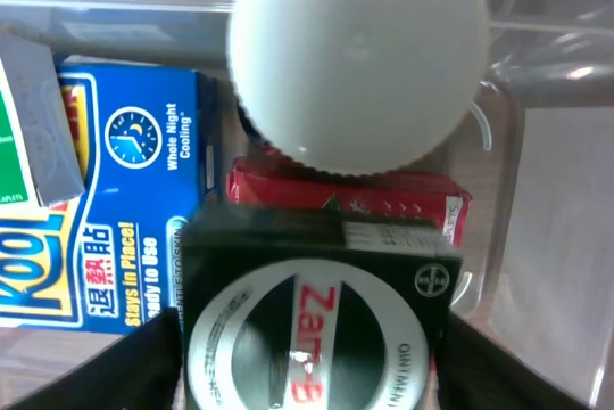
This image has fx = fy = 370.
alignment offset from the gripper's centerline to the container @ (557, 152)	right by 9.8 centimeters, up by 3.0 centimeters
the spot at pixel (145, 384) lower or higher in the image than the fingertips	lower
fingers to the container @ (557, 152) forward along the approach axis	6.8 centimeters
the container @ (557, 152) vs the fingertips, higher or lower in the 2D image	higher
